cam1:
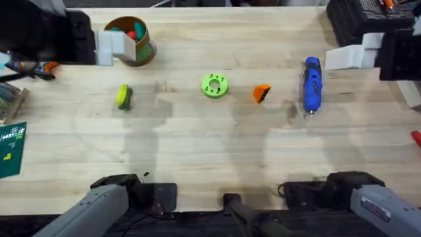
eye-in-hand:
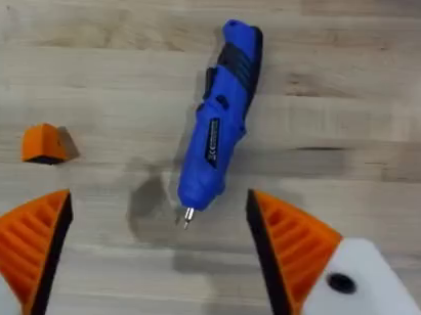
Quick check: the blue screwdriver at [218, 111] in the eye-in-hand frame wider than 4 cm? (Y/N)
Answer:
Y
